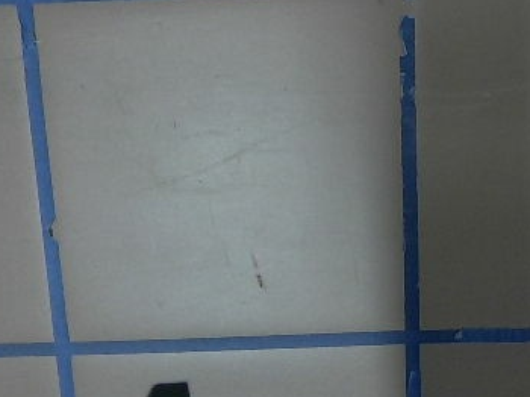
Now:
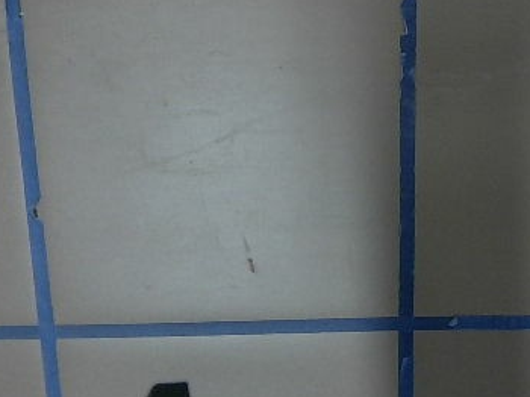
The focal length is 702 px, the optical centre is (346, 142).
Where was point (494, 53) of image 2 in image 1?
[491, 71]
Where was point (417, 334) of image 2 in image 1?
[423, 347]
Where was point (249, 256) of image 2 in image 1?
[257, 272]
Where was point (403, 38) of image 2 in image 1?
[402, 59]
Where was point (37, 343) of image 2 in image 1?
[52, 360]
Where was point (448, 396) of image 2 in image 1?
out of view
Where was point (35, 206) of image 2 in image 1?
[50, 226]
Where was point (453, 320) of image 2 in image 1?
[458, 333]
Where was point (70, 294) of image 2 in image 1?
[84, 312]
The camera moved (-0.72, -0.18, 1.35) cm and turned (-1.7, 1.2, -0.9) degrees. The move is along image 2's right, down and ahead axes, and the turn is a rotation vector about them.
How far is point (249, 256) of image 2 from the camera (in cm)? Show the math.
Match in image 1: (257, 272)
Lens distortion: small
With the camera's turn undone = (257, 272) rotated by (1.7, -1.2, 0.9) degrees = (241, 249)
Parallax in x = 241 - 249 = -8 px, too small to triangulate
Depth ≈ 46.4 cm
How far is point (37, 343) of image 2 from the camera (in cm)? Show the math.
Match in image 1: (52, 360)
Lens distortion: small
With the camera's turn undone = (52, 360) rotated by (1.7, -1.2, 0.9) degrees = (34, 334)
Parallax in y = 334 - 343 = -9 px, too small to triangulate
Depth ≈ 47.7 cm
